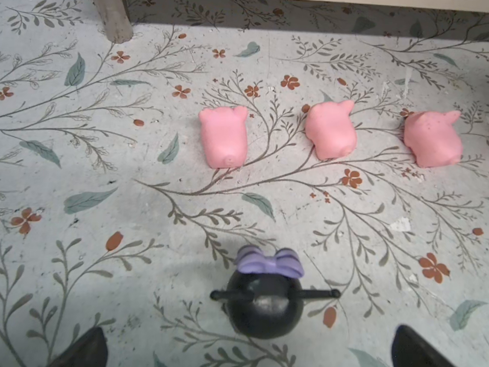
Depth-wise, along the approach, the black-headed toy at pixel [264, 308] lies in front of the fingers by 25 millimetres.
